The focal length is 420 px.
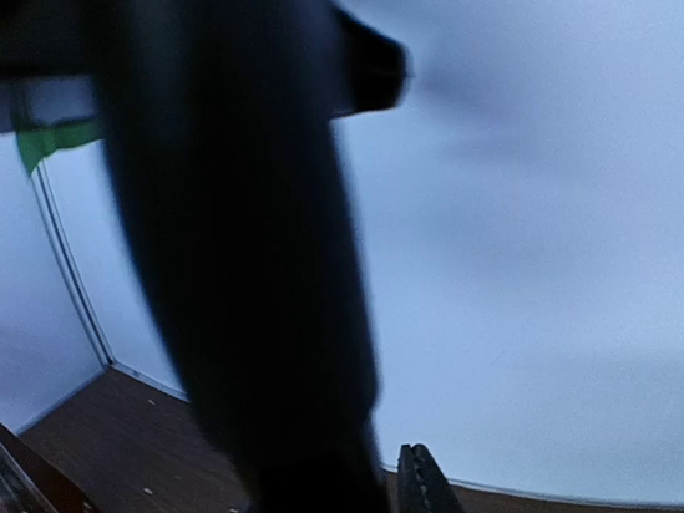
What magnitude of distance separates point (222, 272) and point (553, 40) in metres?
0.295

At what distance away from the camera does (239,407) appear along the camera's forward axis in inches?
2.00

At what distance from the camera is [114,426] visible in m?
0.624

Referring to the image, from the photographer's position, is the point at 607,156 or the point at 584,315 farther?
the point at 584,315

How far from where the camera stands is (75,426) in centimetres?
62.7

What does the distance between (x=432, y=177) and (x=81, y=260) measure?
28.33 inches

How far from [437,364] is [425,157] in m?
0.199

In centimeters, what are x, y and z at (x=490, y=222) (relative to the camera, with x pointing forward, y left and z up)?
(32.1, -11.7, 2.7)

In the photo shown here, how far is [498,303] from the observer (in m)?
0.343

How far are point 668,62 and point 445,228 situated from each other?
0.723 feet

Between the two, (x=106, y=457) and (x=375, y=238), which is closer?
(x=375, y=238)

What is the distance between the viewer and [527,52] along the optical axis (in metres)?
0.256

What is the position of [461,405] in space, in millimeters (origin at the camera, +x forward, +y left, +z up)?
(402, -121, -152)

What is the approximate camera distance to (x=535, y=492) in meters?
0.396

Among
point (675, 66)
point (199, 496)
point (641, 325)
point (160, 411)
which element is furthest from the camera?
point (160, 411)

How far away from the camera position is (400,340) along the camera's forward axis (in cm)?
41.0

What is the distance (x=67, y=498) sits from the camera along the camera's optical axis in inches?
15.43

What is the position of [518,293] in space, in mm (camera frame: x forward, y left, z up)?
(331, -147, -31)

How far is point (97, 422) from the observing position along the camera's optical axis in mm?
633

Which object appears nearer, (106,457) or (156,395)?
(106,457)

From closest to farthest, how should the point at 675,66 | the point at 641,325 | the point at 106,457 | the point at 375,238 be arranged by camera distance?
the point at 675,66
the point at 641,325
the point at 375,238
the point at 106,457

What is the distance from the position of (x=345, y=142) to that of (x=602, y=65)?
0.219 m

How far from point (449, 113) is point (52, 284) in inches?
32.46
